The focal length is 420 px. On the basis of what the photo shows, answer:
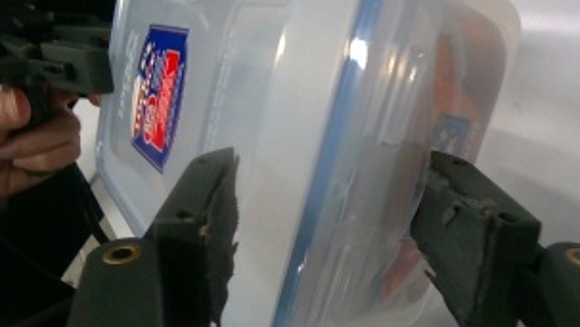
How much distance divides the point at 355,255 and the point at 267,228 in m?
0.021

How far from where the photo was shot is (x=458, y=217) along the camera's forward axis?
80 millimetres

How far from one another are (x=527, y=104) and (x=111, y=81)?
0.642ft

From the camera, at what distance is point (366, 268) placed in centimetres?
9.5

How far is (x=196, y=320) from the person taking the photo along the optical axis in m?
0.074

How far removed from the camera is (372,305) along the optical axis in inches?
4.20

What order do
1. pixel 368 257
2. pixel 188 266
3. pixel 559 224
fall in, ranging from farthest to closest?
pixel 559 224 > pixel 368 257 > pixel 188 266

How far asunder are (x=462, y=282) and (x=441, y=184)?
2.0cm

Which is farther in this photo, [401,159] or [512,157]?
[512,157]

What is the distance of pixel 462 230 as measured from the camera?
78 millimetres

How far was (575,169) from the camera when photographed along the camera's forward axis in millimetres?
136

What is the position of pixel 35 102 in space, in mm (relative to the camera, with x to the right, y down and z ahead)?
(-164, -39, 264)

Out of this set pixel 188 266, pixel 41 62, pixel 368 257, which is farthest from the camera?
pixel 41 62

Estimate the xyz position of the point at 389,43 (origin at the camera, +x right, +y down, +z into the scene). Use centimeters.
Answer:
(1.8, -2.2, 7.6)

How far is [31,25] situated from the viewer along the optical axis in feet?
0.849

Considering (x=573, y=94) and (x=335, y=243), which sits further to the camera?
(x=573, y=94)

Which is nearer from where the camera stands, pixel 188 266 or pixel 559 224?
pixel 188 266

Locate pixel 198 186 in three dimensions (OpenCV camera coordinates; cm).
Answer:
(-1.7, 0.4, 7.8)

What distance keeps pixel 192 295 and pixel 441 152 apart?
0.068 m

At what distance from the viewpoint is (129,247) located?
0.065 meters

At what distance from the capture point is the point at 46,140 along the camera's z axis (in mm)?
295

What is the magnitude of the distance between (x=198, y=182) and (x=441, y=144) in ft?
0.205
